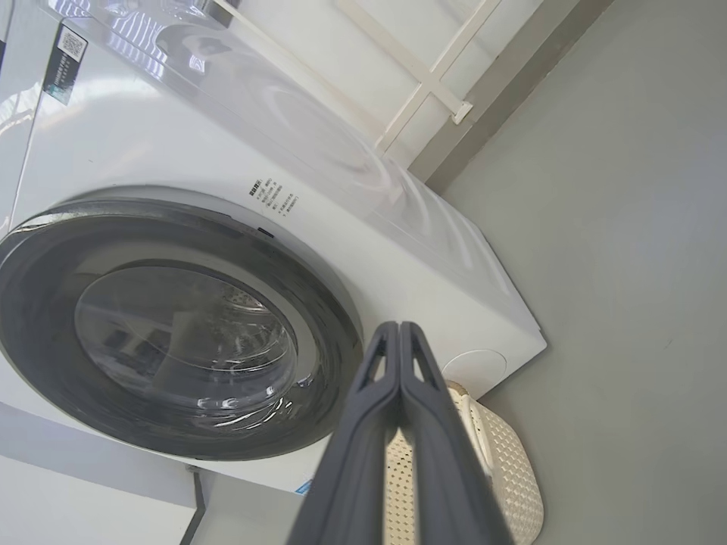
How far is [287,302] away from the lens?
42.9 cm

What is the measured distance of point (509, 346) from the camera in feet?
1.72

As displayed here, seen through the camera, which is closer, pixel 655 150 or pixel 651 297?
pixel 651 297

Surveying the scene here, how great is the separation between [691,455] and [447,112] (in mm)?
1049

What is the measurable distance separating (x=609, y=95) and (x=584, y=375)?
2.011ft

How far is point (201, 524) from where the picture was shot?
1508 millimetres

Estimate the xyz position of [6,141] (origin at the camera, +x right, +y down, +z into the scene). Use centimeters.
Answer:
(-34.8, -12.7, 36.2)

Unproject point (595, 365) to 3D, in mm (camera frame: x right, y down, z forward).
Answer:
(315, 126, 476)

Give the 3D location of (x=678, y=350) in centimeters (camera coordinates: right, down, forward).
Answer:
(36.6, 9.1, 39.6)

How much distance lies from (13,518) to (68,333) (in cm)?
143.8

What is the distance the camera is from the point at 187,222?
37.4 centimetres

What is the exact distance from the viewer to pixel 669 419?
372mm

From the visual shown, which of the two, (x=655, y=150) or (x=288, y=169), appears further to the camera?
(x=655, y=150)

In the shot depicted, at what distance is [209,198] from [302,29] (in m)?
0.84

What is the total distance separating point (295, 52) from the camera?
1.04 m

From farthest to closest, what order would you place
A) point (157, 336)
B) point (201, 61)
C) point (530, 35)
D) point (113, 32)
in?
point (530, 35) → point (157, 336) → point (201, 61) → point (113, 32)

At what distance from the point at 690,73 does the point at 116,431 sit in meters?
1.10

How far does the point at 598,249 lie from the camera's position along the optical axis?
56.8cm

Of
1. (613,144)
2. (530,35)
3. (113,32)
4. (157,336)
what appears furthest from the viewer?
(530,35)

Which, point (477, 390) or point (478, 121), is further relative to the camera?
point (478, 121)

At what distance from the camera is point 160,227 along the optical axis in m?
0.38

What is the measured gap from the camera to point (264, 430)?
0.57 metres

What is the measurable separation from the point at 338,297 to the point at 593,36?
1.02 meters
